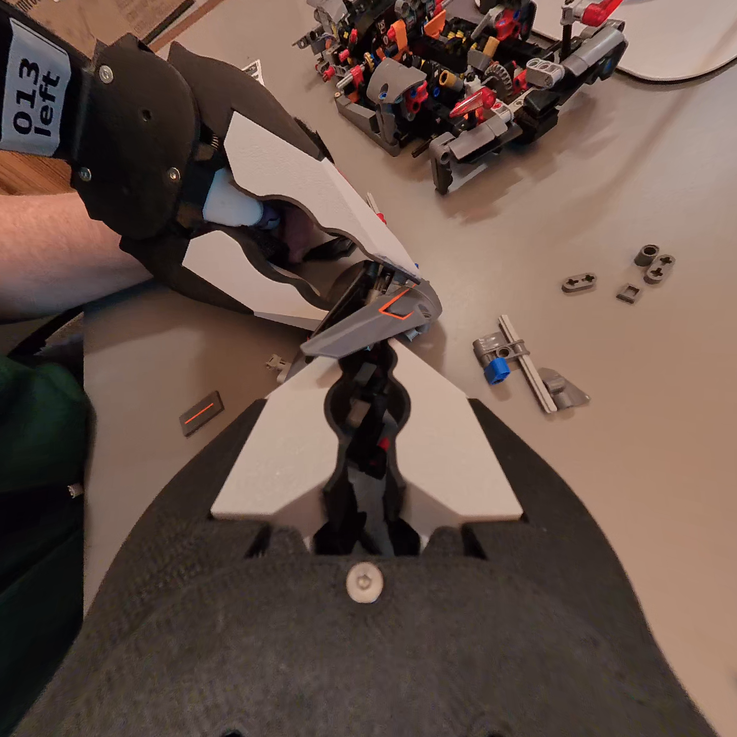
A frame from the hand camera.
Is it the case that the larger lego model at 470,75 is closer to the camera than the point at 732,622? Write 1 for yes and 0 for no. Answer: 0
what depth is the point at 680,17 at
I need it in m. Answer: ~0.198 m.
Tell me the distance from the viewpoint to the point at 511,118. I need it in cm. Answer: ~18.2 cm.
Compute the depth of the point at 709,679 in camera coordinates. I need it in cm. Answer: ~10.3 cm.
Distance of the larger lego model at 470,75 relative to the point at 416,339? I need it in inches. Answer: ~5.7 in.
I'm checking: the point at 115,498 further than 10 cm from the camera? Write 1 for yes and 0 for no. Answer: 1
